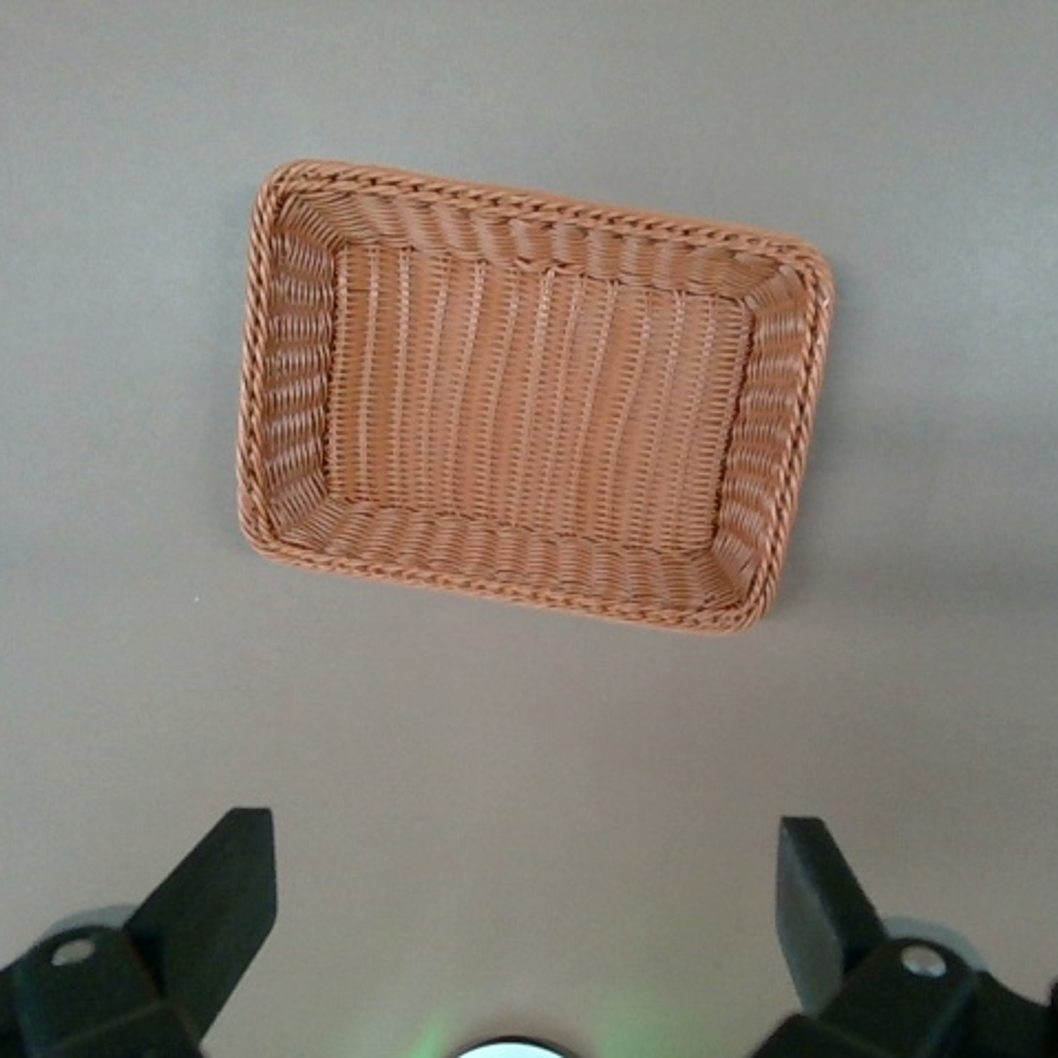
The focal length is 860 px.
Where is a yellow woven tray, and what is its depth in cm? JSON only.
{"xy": [517, 396], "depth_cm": 57.2}
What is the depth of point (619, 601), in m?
0.544
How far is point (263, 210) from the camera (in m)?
0.498
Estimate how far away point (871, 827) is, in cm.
63.9
